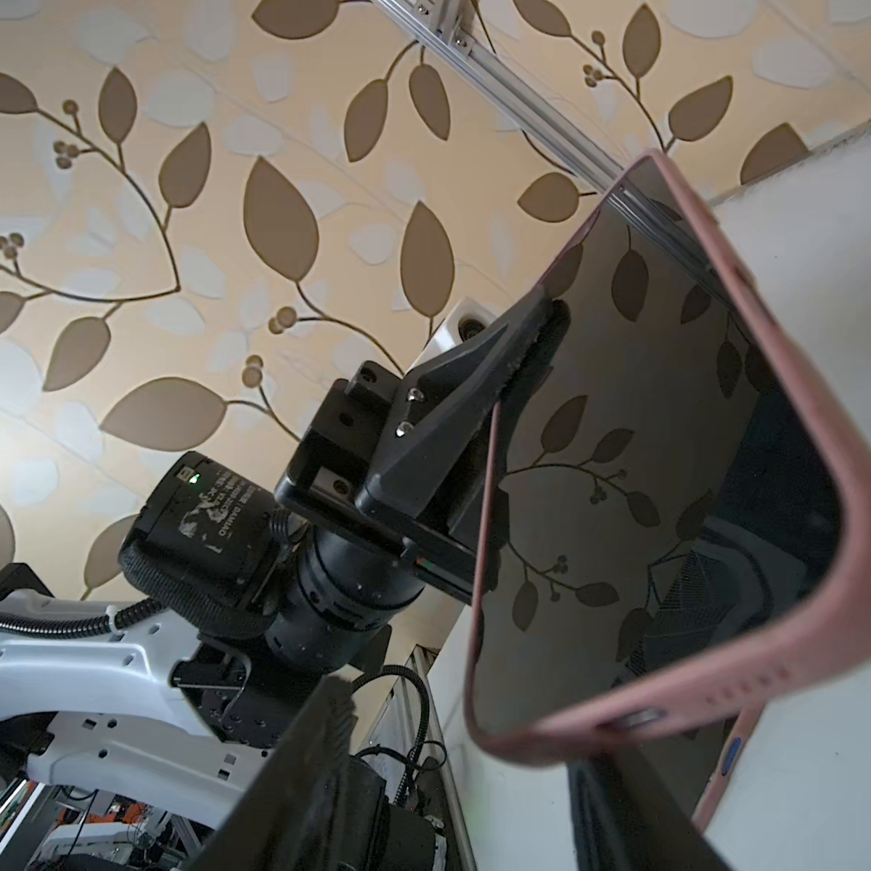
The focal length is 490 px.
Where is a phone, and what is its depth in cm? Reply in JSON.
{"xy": [764, 506], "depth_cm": 5.6}
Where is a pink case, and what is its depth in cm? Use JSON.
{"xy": [861, 603], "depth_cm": 4.5}
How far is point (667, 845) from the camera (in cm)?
5.8
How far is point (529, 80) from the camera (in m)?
0.688
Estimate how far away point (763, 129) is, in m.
0.551
